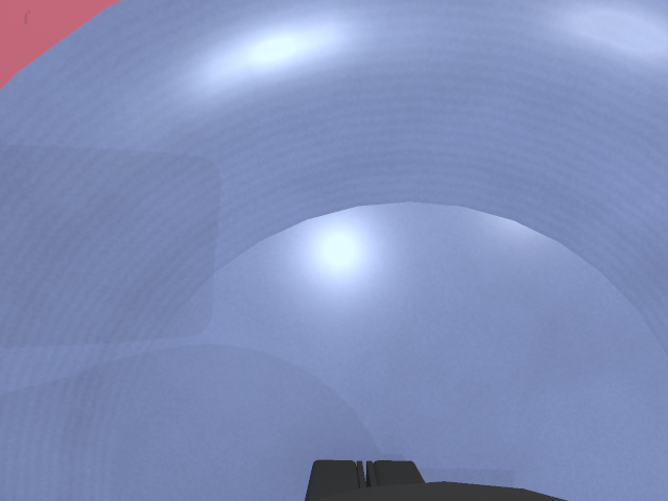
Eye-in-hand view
whats the distance to the surface at (37, 27) from the gripper fingers
Give it in metres. Tell me briefly. 0.124 metres in a straight line.
